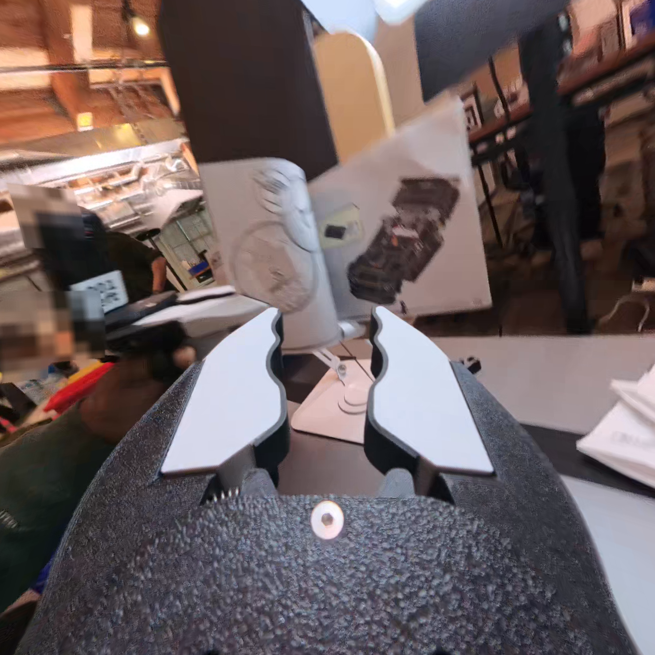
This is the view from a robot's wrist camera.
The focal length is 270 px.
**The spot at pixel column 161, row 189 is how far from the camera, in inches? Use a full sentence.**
The spot at pixel column 161, row 189 sits 185.7 inches from the camera.

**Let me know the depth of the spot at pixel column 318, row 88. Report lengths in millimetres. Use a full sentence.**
The spot at pixel column 318, row 88 sits 218 millimetres from the camera.

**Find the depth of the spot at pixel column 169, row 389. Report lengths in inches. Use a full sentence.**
The spot at pixel column 169, row 389 is at a depth of 3.2 inches.

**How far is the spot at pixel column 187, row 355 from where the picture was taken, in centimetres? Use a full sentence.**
From the viewpoint of this photo, the spot at pixel column 187, row 355 is 20.1 centimetres away.

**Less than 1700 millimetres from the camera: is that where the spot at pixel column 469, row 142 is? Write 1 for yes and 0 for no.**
1

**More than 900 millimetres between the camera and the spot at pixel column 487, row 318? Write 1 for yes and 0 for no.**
1

